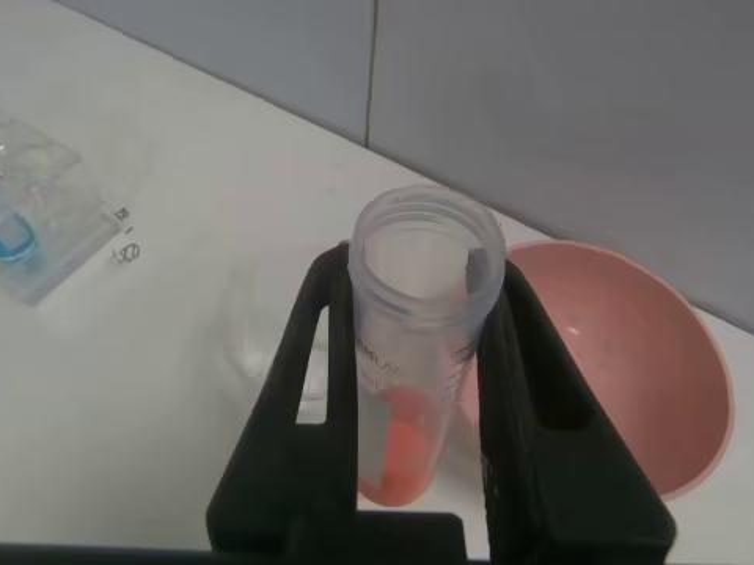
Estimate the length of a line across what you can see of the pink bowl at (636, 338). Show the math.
Physical size: about 13.3 cm
Opposite edges: (577, 244), (714, 464)
Size in the image = sqrt((714 - 577)^2 + (464 - 244)^2) = 259 px
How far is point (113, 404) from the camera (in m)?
0.308
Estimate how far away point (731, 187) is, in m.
0.301
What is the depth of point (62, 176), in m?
0.349
